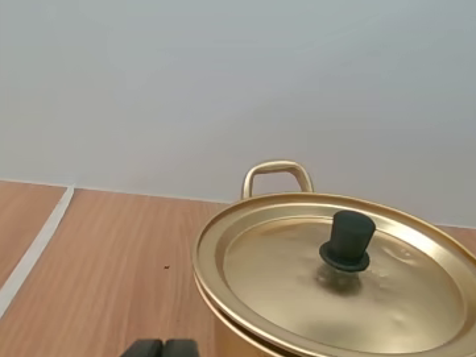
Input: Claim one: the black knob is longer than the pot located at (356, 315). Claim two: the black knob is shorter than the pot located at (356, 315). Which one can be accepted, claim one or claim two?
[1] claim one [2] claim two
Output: [2] claim two
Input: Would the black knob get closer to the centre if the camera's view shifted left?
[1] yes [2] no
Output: [2] no
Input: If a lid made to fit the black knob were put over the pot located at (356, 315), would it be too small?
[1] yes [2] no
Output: [1] yes
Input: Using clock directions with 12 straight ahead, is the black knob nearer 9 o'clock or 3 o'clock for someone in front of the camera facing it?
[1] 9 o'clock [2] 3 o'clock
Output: [1] 9 o'clock
